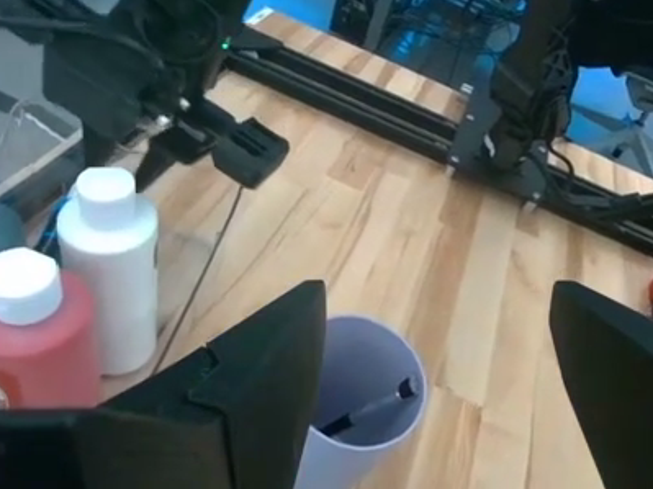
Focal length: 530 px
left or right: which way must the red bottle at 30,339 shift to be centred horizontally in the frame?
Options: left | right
right
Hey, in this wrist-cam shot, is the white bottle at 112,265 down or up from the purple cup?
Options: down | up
up
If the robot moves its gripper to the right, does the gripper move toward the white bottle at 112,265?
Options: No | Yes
No
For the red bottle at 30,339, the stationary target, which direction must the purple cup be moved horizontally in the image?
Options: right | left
left
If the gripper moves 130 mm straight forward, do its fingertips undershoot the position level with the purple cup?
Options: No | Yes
Yes
